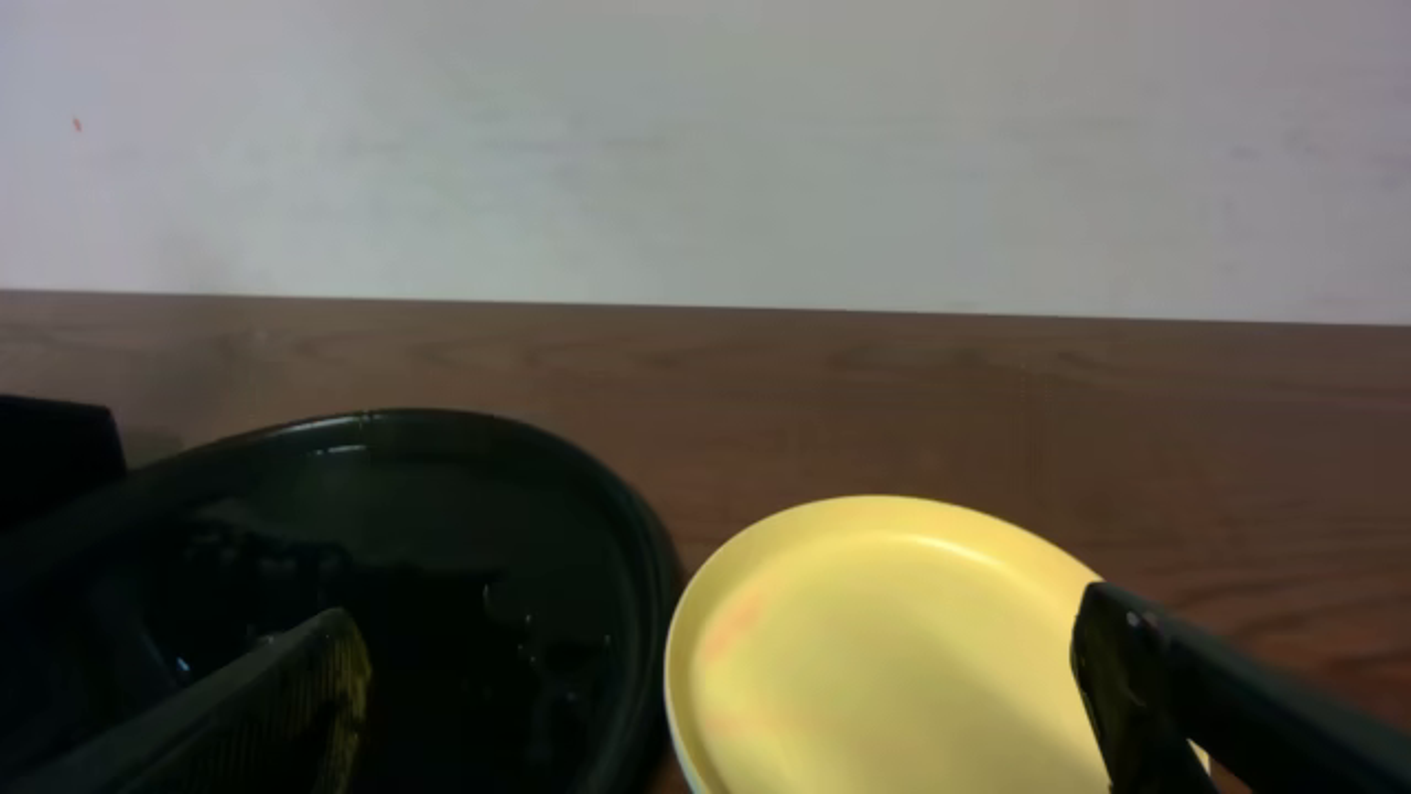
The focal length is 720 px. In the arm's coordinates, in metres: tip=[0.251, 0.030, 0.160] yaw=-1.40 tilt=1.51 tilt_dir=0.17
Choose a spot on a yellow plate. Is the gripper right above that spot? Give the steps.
Yellow plate: pixel (739, 748)
Going straight down, the gripper lands: below the picture
Offset right in the picture ≈ 0.007 m
Offset up in the picture ≈ 0.098 m
Picture right, in the arm's axes = (cos(yaw), sin(yaw)) = (cos(-1.40), sin(-1.40)) = (0.170, -0.985)
Picture up, in the arm's axes = (-sin(yaw), cos(yaw)) = (0.985, 0.170)
Move = offset right × picture right + offset up × picture up = 0.007 × (0.170, -0.985) + 0.098 × (0.985, 0.170) = (0.098, 0.010) m
Goal = tip + move = (0.251, 0.030) + (0.098, 0.010) = (0.349, 0.040) m
Length of the move = √(0.098² + 0.010²) = 0.099 m
Lined up (within 0.02 m)? 0.099 ≥ 0.02, so no
